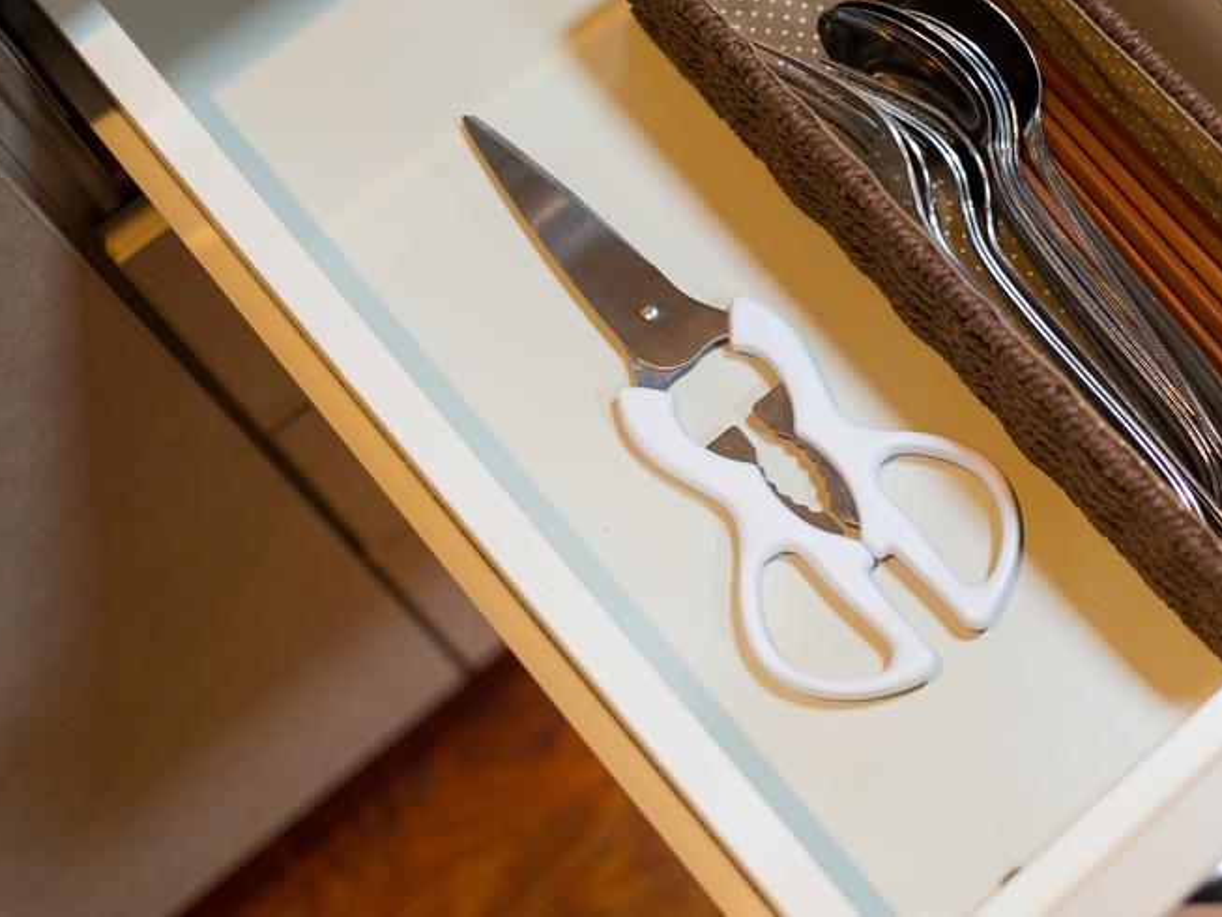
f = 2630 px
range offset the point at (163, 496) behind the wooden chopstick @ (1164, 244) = 20.5 cm.
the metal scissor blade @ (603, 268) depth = 68.4 cm.
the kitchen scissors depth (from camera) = 66.4 cm.
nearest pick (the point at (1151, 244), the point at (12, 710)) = The point at (1151, 244).
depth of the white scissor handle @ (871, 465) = 66.0 cm.
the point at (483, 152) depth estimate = 69.8 cm.
